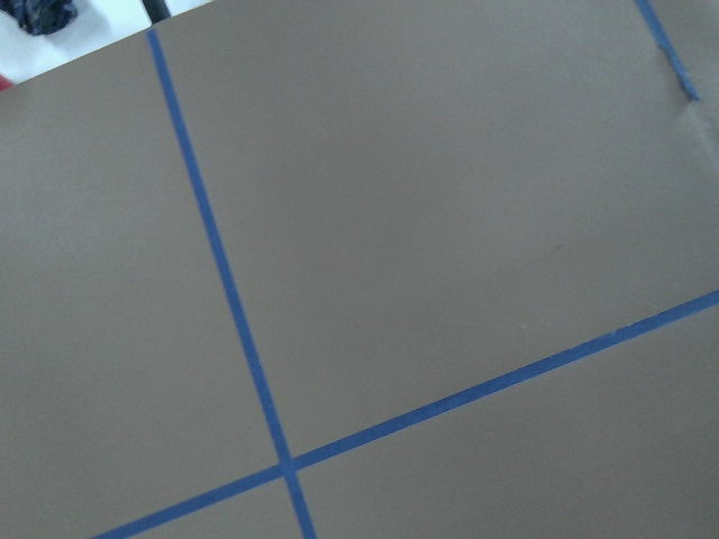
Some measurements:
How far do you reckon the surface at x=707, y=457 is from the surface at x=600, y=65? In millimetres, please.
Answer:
Around 322 millimetres, point to point.
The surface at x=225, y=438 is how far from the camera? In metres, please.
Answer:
0.422 metres.
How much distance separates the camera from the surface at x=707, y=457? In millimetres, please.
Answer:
The depth is 386 millimetres.
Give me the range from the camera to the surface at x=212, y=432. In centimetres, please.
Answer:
I'd say 42.4 centimetres.
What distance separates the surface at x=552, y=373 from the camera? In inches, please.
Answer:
The depth is 16.0 inches.
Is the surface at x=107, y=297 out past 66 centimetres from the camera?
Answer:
nope
